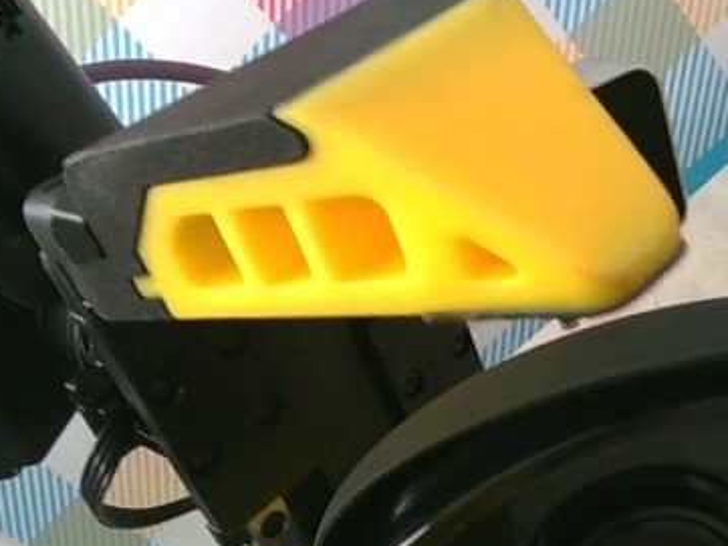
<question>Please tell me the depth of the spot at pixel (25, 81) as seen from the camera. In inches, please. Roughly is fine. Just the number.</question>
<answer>7</answer>
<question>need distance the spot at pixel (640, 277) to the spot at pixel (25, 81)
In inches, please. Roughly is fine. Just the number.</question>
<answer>6</answer>
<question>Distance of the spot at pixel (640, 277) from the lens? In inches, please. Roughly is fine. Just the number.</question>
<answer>3</answer>
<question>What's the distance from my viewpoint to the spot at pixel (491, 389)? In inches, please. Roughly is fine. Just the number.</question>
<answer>3</answer>
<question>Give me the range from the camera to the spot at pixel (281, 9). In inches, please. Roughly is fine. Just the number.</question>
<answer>25</answer>
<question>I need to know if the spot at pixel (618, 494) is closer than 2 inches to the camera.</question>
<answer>no</answer>
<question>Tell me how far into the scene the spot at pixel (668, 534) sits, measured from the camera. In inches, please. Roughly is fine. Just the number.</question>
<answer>4</answer>
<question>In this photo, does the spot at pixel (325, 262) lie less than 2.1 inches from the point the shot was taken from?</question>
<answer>no</answer>
